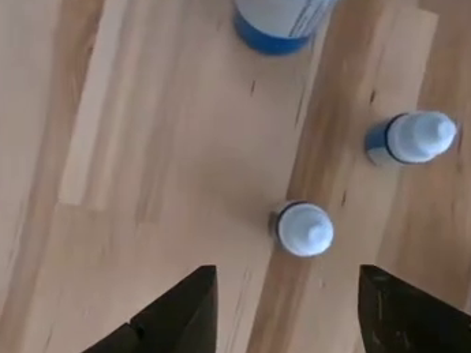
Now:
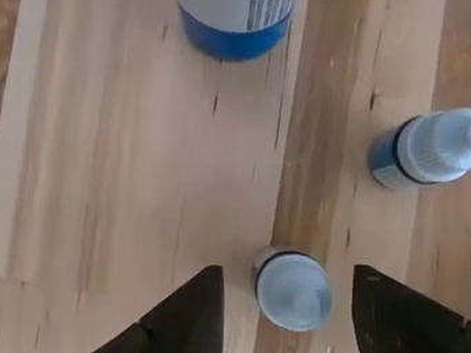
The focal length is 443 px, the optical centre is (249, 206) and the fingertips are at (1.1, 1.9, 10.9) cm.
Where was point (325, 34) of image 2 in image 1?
[341, 42]
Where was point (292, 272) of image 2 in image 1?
[306, 213]
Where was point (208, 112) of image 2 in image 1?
[247, 92]
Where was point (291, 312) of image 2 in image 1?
[302, 241]
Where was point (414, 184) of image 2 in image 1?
[397, 163]
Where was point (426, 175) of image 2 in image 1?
[406, 157]
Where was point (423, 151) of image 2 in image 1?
[406, 140]
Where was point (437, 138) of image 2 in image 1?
[416, 131]
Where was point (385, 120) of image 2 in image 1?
[381, 112]
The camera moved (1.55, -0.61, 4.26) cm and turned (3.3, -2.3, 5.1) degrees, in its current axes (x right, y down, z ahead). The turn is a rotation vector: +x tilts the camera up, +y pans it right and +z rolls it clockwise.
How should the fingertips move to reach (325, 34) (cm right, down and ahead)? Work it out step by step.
Match in image 1: (341, 42)
Lens distortion: small
Corrected for the turn = (341, 42) rotated by (-3.3, 2.3, -5.1) degrees = (344, 61)
Shift in y = 61 − 34 = 27 px
Pixels from centre = 61 − 206 = -145 px
Depth = (focal length × move down − pixels from centre × move ahead) / shift = (443 × (-0.61) − (-145) × 4.26) / 27 = (-270.23 − (-617.7)) / 27 = 347.47 / 27 = 12.9 cm
Right of the camera = (x − centre x) × depth / focal length = (325 − 249) × 12.9 / 443 = 2.2 cm
Down from the camera = (y − centre y) × depth / focal length = (34 − 206) × 12.9 / 443 = -5.0 cm
Offset = (right, down, depth) − fingertips = (2.2, -5.0, 12.9) − (1.1, 1.9, 10.9) = (1.1, -6.9, 2.0) cm
Between the fingers? no
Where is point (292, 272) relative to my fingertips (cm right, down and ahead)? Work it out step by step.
Match in image 1: (306, 213)
Lens distortion: small
Corrected for the turn = (306, 213) rotated by (-3.3, 2.3, -5.1) degrees = (326, 233)
Shift in y = 233 − 272 = -39 px
Pixels from centre = 233 − 206 = 27 px
Depth = (focal length × move down − pixels from centre × move ahead) / shift = (443 × (-0.61) − 27 × 4.26) / (-39) = (-270.23 − 115.02) / (-39) = -385.25 / (-39) = 9.9 cm
Right of the camera = (x − centre x) × depth / focal length = (292 − 249) × 9.9 / 443 = 1.0 cm
Down from the camera = (y − centre y) × depth / focal length = (272 − 206) × 9.9 / 443 = 1.5 cm
Offset = (right, down, depth) − fingertips = (1.0, 1.5, 9.9) − (1.1, 1.9, 10.9) = (-0.1, -0.4, -1.0) cm
Between the fingers? yes
